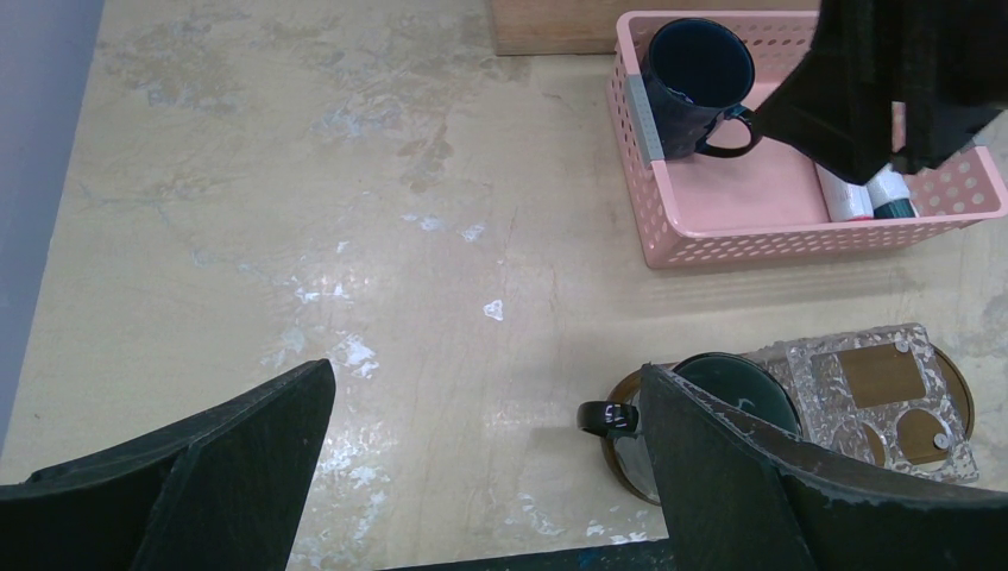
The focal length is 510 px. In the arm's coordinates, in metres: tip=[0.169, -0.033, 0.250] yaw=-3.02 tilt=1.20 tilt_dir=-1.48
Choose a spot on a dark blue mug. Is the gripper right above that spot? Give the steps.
Dark blue mug: at (698, 70)
Where the gripper would land: (466, 436)
Gap right in the image: about 0.196 m
Gap up in the image: about 0.316 m
Image right, in the arm's axes = (cos(yaw), sin(yaw)) = (cos(-3.02), sin(-3.02)) = (-0.993, -0.121)
Image up, in the arm's axes = (-sin(yaw), cos(yaw)) = (0.121, -0.993)
Move = gap right * image right + gap up * image up = 0.196 * (-0.993, -0.121) + 0.316 * (0.121, -0.993) = (-0.156, -0.338) m
Target = tip + move = (0.169, -0.033) + (-0.156, -0.338) = (0.013, -0.371) m
Length of the move = sqrt((-0.156)^2 + (-0.338)^2) = 0.372 m
Lined up (within 0.02 m)? 0.372 >= 0.02, so no
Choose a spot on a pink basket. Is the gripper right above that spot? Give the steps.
Pink basket: at (723, 208)
Where the gripper would land: (466, 436)
Gap right in the image: about 0.227 m
Gap up in the image: about 0.204 m
Image right, in the arm's axes = (cos(yaw), sin(yaw)) = (cos(-3.02), sin(-3.02)) = (-0.993, -0.121)
Image up, in the arm's axes = (-sin(yaw), cos(yaw)) = (0.121, -0.993)
Move = gap right * image right + gap up * image up = 0.227 * (-0.993, -0.121) + 0.204 * (0.121, -0.993) = (-0.201, -0.230) m
Target = tip + move = (0.169, -0.033) + (-0.201, -0.230) = (-0.032, -0.263) m
Length of the move = sqrt((-0.201)^2 + (-0.230)^2) = 0.305 m
Lined up (within 0.02 m)? 0.305 >= 0.02, so no
